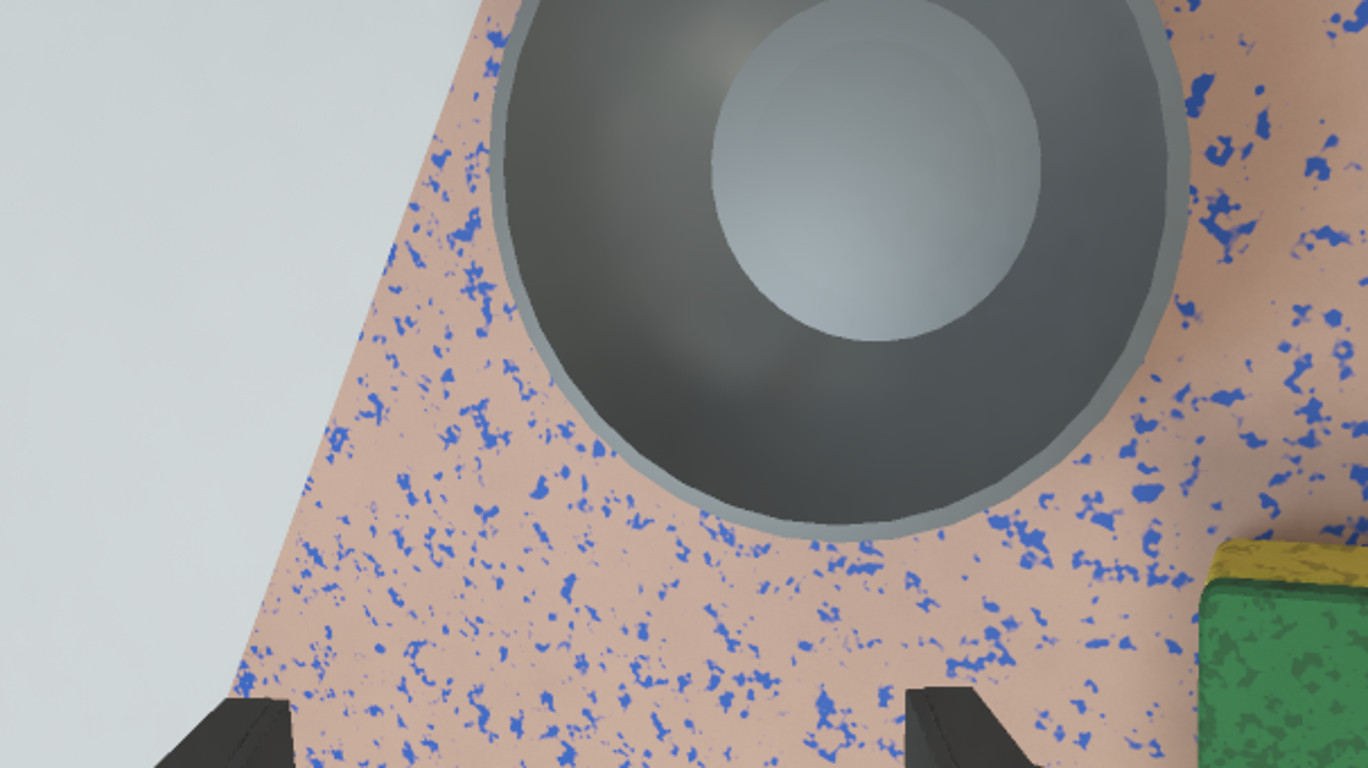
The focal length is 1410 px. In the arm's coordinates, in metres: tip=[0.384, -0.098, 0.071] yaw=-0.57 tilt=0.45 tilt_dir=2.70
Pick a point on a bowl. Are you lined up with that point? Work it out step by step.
Bowl: at (840, 199)
Spot straight below the gripper: (853, 501)
Gap right in the image ~ -0.012 m
Gap up in the image ~ 0.046 m
Image right, in the arm's axes = (cos(yaw), sin(yaw)) = (cos(-0.57), sin(-0.57)) = (0.842, -0.540)
Image up, in the arm's axes = (-sin(yaw), cos(yaw)) = (0.540, 0.842)
Move = gap right * image right + gap up * image up = -0.012 * (0.842, -0.540) + 0.046 * (0.540, 0.842) = (0.015, 0.045) m
Goal = tip + move = (0.384, -0.098) + (0.015, 0.045) = (0.399, -0.053) m
Length of the move = sqrt(0.015**2 + 0.045**2) = 0.047 m
Lined up (within 0.02 m)? 0.047 >= 0.02, so no
